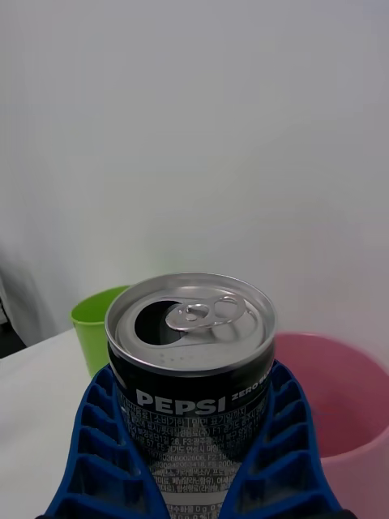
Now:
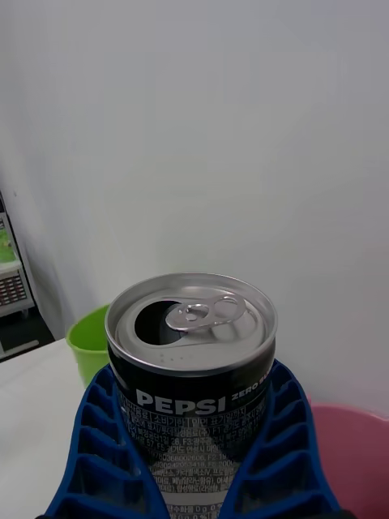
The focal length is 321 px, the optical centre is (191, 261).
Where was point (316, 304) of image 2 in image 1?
[271, 263]
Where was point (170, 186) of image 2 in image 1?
[150, 184]
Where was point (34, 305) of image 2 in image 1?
[7, 320]
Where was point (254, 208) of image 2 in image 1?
[220, 194]
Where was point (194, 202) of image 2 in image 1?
[172, 195]
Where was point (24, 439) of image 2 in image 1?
[26, 421]
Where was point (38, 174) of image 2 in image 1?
[14, 185]
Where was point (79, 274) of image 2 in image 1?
[60, 278]
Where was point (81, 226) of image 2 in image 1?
[63, 230]
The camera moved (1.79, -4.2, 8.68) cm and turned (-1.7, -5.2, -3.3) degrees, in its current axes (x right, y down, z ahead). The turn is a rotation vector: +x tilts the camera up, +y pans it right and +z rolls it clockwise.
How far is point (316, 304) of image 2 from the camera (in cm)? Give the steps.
Same point in image 1: (271, 263)
Lens distortion: small
With the camera's turn undone = (271, 263) rotated by (1.7, 5.2, 3.3) degrees = (303, 259)
Parallax in y = 259 - 304 = -45 px
Pixels from centre = 259 - 261 = -2 px
Depth = (focal length * move down - pixels from centre * move ahead) / parallax = (321 * (-4.2) - (-2) * 8.68) / (-45) = (-1348.2 - (-17.36)) / (-45) = -1330.84 / (-45) = 29.6 cm
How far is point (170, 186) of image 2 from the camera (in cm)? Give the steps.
Same point in image 1: (150, 184)
Lens distortion: small
With the camera's turn undone = (150, 184) rotated by (1.7, 5.2, 3.3) degrees = (184, 173)
Parallax in x = 184 - 170 = 14 px
Pixels from centre = 184 - 191 = -7 px
Depth = (focal length * move right - pixels from centre * move ahead) / parallax = (321 * 1.79 - (-7) * 8.68) / 14 = (574.59 - (-60.76)) / 14 = 635.35 / 14 = 45.4 cm
